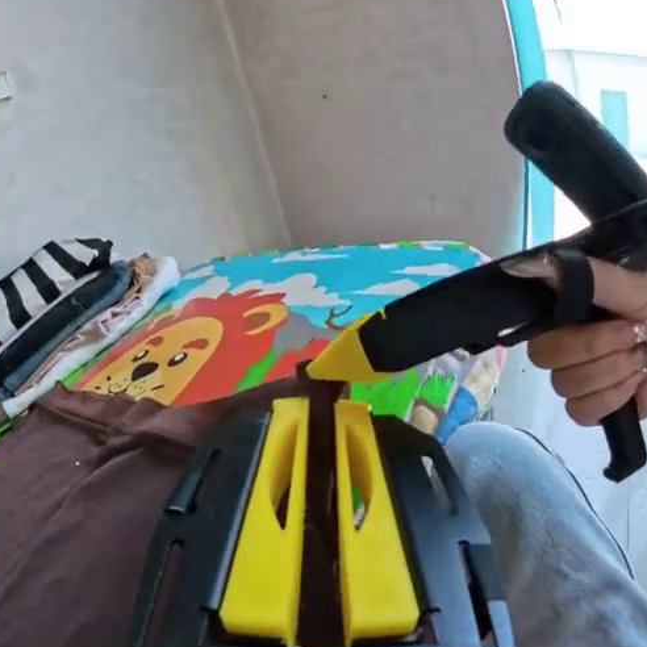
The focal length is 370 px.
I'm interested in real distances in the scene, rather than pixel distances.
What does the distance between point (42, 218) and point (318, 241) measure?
1.46 meters

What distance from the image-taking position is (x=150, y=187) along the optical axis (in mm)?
1417

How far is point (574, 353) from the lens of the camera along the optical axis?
13.8 centimetres

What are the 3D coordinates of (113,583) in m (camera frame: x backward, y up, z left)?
(-0.253, -0.231, 0.201)

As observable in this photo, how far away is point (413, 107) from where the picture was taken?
153.1 centimetres

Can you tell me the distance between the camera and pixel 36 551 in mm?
295

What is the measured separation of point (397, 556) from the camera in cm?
6.4

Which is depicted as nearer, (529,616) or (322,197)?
(529,616)

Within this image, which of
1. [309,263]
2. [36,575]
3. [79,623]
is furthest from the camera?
[309,263]

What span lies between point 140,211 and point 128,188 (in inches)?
4.17

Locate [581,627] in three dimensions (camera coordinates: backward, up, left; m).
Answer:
(-0.197, -0.253, -0.231)

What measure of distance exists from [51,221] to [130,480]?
113.1 cm

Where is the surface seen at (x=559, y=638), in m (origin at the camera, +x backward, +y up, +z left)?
(-0.200, -0.262, -0.211)

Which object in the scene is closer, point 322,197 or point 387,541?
point 387,541

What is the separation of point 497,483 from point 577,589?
0.13 m

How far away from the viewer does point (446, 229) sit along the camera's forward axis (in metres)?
1.81

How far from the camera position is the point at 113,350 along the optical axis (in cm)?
75.9

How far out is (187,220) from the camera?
1.61 metres

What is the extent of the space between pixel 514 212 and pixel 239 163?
4.534 ft

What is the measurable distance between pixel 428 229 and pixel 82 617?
1.95 metres

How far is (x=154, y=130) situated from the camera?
1.38 m

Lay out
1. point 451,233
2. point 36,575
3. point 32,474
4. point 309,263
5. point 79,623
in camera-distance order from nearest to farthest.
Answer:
point 79,623 → point 36,575 → point 32,474 → point 309,263 → point 451,233

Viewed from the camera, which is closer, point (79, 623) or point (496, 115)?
point (79, 623)
